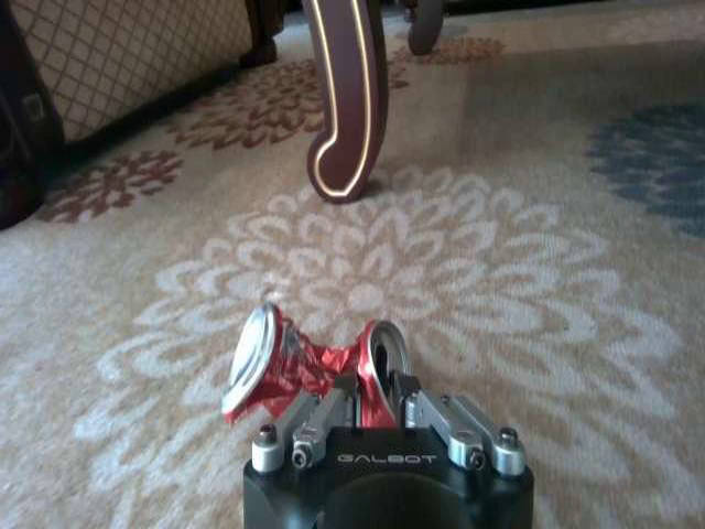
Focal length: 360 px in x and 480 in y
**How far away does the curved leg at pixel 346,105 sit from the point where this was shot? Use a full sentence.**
The camera is 38.7 cm from the curved leg at pixel 346,105.

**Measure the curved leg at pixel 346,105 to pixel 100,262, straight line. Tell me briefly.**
~30.4 cm

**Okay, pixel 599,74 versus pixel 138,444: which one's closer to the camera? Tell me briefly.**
Pixel 138,444, I think.

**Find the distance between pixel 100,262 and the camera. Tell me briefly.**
Maybe 39.8 cm.

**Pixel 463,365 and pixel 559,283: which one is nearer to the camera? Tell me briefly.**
Pixel 463,365 is closer.

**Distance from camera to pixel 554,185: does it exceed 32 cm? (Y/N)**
Y

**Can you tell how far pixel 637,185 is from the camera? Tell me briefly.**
Somewhere near 38.8 cm.

